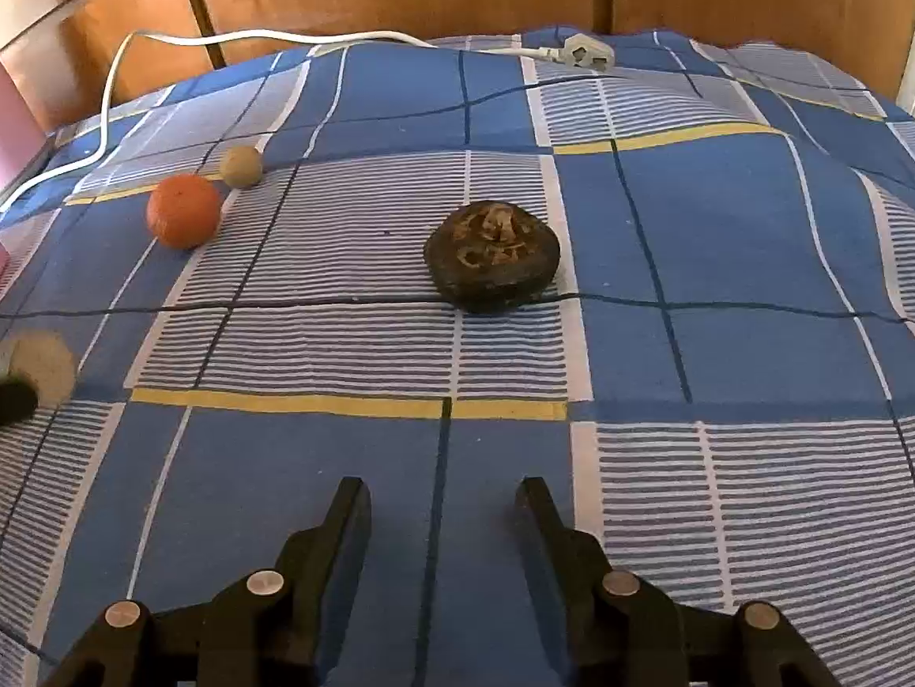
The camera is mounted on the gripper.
Input: If this photo were mirrored horizontally, which would appear on the left, the small tan ball at column 241, row 167 or the dark brown wrinkled fruit at column 492, row 256?
Output: The dark brown wrinkled fruit.
Input: Trimming a strip off just one side edge, which side, left or right, would you crop to cut out the dark brown wrinkled fruit at column 492, row 256 but keep the small tan ball at column 241, row 167?
Output: Right.
Input: If both were the same real size, which would look bigger in the photo: the small tan ball at column 241, row 167 or the dark brown wrinkled fruit at column 492, row 256?
Output: The dark brown wrinkled fruit.
Input: Would the small tan ball at column 241, row 167 take up more of the picture if it were relocated to the dark brown wrinkled fruit at column 492, row 256's position?
Output: Yes.
